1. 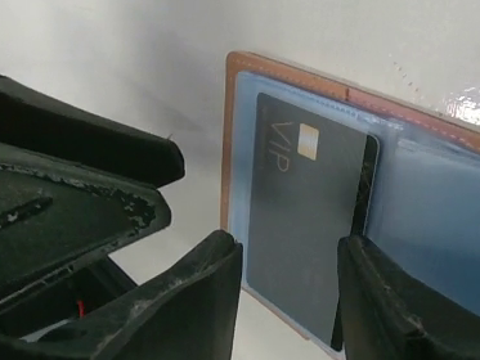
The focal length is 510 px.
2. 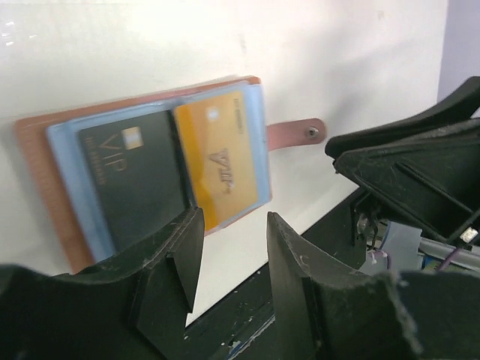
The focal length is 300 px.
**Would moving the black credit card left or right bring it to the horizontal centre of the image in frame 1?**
Left.

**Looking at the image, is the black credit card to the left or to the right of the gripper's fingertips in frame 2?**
Left.

